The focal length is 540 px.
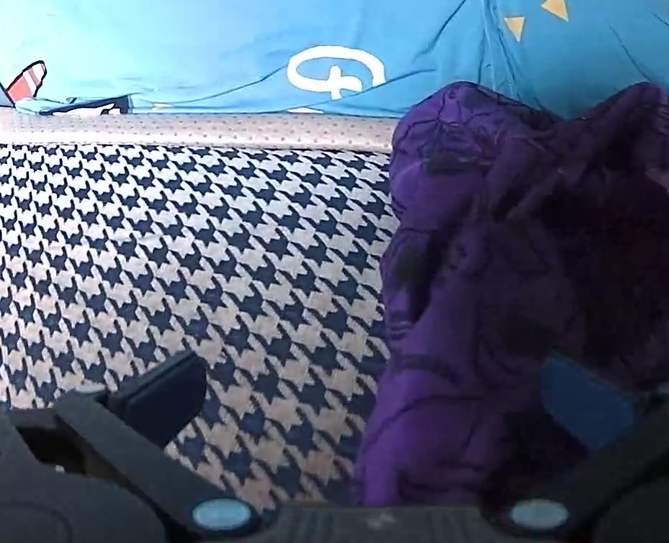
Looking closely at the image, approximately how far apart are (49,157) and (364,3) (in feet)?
0.972

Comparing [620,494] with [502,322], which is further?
[502,322]

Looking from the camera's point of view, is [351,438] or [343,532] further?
[351,438]

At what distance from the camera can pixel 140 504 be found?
62 mm

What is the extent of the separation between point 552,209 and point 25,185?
398mm

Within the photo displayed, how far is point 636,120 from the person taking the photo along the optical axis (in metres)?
0.274

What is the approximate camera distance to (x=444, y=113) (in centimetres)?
32.8

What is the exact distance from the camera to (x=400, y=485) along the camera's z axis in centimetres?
14.6

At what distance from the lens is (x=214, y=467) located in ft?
0.785

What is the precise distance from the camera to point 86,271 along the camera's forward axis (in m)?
0.327

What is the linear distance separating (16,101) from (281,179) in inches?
13.68

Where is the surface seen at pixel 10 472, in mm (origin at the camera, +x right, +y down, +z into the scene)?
(-47, 30, 64)

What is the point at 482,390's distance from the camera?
6.13 inches

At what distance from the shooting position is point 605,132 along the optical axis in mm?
248

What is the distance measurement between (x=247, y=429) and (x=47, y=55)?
16.50 inches

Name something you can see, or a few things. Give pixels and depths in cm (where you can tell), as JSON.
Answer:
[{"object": "purple garment", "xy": [606, 267]}, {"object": "bright blue cushion", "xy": [297, 8], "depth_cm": 36.9}]

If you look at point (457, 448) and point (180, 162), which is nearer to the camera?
point (457, 448)

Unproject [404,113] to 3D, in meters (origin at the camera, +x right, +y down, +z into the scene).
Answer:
(0.051, -0.117, 0.386)
